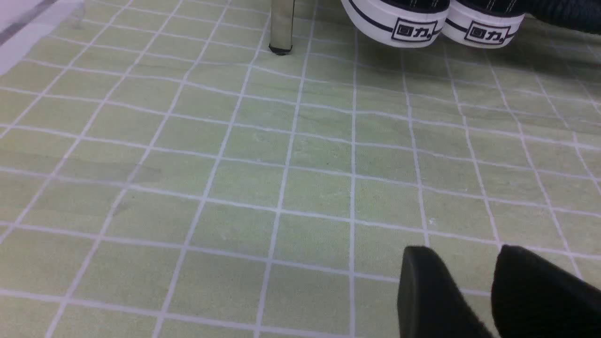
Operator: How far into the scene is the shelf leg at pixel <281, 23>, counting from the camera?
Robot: 0.388 meters
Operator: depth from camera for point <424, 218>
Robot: 0.282 meters
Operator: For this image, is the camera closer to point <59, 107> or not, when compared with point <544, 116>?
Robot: yep
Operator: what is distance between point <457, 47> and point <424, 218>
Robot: 0.261 meters
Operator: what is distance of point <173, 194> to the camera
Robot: 0.271 meters
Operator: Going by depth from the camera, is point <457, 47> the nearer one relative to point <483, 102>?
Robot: nope
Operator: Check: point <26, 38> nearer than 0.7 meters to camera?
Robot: yep
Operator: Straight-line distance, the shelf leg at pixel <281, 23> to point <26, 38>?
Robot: 0.226 meters
